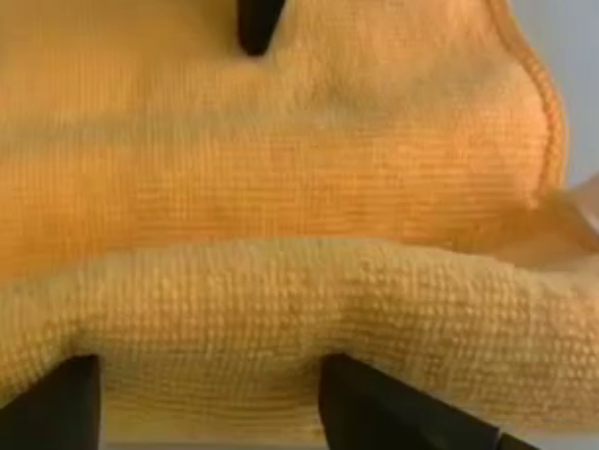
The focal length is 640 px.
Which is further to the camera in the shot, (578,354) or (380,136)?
(380,136)

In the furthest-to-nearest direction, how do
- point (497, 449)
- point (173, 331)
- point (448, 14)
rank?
point (448, 14)
point (173, 331)
point (497, 449)

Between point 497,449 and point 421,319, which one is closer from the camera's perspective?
point 497,449

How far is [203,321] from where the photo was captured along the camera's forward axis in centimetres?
10.4

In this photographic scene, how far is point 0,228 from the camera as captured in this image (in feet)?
0.429

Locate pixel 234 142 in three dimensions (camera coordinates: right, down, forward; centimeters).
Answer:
(-1.5, -1.8, 14.5)

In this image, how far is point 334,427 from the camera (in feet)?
0.337

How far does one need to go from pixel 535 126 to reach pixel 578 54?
50 millimetres

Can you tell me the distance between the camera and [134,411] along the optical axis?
0.110m

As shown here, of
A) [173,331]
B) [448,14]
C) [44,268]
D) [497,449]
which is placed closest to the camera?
[497,449]

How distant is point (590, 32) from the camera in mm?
198

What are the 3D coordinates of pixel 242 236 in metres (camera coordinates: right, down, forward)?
(-0.013, 0.003, 0.141)

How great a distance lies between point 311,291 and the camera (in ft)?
0.351

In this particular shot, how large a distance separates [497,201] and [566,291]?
0.037 m

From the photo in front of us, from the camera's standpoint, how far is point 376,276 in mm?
110

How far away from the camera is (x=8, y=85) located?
146 millimetres

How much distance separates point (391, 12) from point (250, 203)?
0.208 ft

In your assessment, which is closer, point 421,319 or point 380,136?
point 421,319

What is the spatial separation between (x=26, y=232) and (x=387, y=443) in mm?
90

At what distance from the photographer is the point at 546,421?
121 mm

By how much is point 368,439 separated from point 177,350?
34 millimetres

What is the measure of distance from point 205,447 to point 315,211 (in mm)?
58

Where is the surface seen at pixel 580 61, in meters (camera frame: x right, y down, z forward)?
(0.074, -0.043, 0.194)
